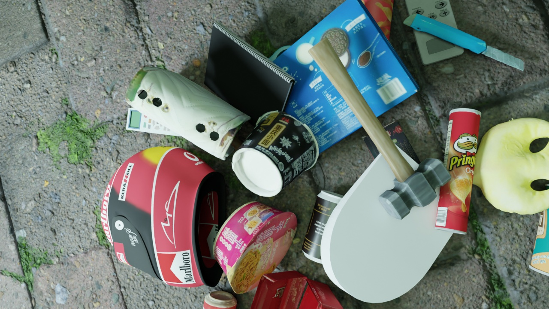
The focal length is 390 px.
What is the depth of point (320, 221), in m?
0.719
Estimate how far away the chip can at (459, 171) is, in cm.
69.4
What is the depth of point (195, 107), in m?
0.664
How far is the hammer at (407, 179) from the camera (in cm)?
65.3
